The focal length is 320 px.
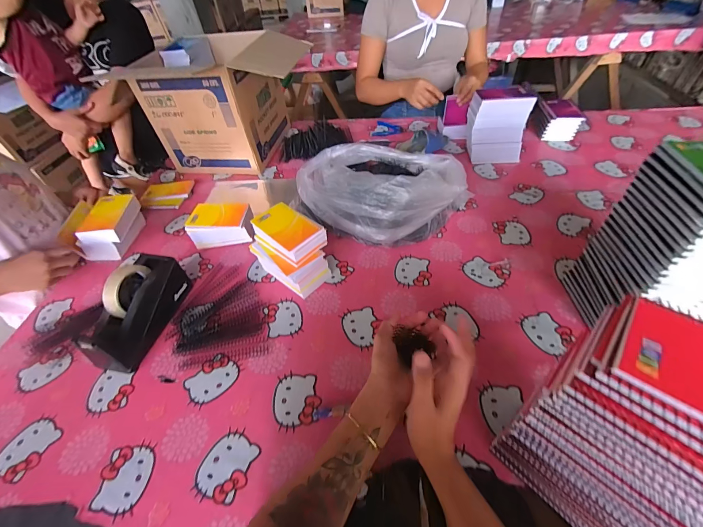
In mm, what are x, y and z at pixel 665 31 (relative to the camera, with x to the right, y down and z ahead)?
(1713, -1266, 1722)

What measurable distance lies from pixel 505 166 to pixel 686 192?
576 mm

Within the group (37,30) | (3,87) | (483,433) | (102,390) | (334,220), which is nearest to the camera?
(483,433)

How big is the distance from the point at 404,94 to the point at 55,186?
6.159 ft

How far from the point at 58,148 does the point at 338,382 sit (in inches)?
78.78

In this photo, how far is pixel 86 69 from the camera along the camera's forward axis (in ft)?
3.834

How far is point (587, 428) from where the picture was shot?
253 mm

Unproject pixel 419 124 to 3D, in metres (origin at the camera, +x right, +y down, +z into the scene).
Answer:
(0.242, -0.493, 1.121)

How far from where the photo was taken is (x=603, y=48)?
1.815m

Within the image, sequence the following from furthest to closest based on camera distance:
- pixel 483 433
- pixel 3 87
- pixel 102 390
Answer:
pixel 3 87 > pixel 102 390 > pixel 483 433

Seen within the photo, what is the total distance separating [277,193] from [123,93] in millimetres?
499

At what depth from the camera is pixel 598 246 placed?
52.3 cm

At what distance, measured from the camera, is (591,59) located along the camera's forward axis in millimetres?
1925

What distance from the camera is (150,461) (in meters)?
0.460

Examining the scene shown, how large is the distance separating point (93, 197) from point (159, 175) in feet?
0.828

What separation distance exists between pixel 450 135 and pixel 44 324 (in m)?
1.155

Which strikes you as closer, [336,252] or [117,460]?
[117,460]

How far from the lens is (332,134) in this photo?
103.6cm

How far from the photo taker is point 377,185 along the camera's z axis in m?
0.634

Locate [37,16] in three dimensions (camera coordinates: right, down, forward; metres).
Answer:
(-1.049, -0.826, 1.056)

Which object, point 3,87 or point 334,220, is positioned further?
point 3,87

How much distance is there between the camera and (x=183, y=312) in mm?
633

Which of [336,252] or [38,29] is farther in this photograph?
[38,29]
